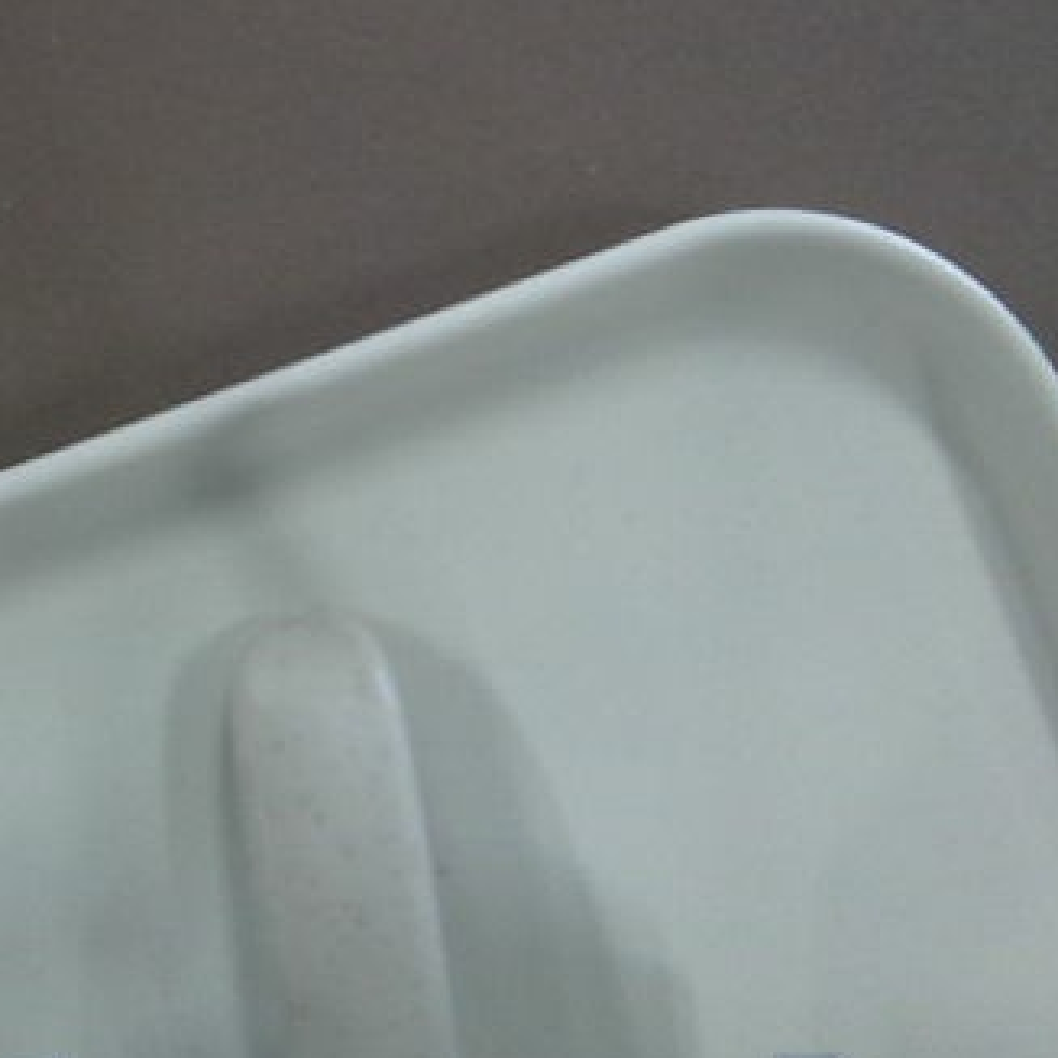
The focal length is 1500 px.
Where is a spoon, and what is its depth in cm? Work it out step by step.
Pixel: (328, 888)
Edge pixels: (231, 868), (427, 843)
Span in the image = sqrt((427 - 231)^2 + (868 - 843)^2) = 198 px
Real span ≈ 2.1 cm
Depth = focal length * real span / span in the image = 1500 * 2.1 / 198 = 15.9 cm
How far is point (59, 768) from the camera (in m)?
0.159
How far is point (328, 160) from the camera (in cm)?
16.8
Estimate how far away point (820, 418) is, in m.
0.168
